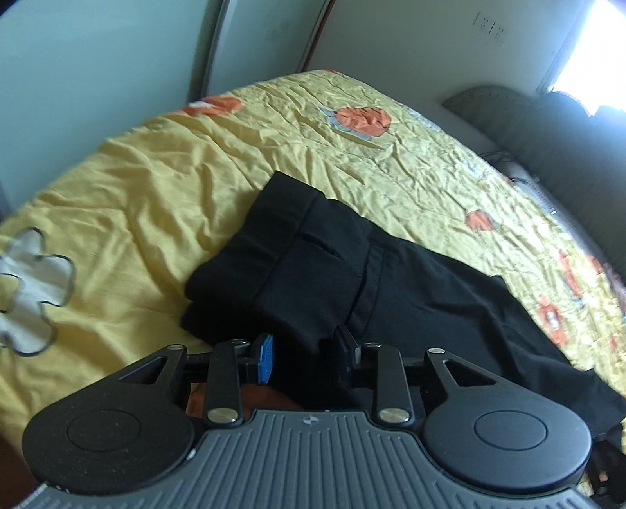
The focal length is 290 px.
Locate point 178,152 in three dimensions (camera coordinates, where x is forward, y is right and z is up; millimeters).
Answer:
(245, -126, 104)

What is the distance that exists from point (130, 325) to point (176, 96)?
2.800 ft

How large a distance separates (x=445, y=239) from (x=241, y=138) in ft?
0.885

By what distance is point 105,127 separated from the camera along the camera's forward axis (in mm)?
547

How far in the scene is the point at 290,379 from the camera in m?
0.151

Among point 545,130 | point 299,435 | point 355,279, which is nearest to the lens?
point 299,435

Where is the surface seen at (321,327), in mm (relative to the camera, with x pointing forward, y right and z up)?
(165, 6, -38)

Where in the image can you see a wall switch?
[487,27]

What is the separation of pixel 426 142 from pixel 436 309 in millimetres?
449

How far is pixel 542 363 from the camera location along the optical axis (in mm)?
224

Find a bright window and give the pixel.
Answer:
(594, 47)

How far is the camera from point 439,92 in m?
1.201

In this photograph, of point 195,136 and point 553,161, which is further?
point 553,161

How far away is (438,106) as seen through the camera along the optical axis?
124.9 cm

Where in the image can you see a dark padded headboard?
(555, 129)

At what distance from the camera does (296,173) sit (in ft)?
0.967

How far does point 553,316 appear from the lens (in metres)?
0.346

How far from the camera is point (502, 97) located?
1.051 m

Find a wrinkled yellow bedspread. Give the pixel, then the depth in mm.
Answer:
(164, 188), 208 mm

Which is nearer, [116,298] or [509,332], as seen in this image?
[116,298]

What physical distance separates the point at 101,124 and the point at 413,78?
1381 millimetres
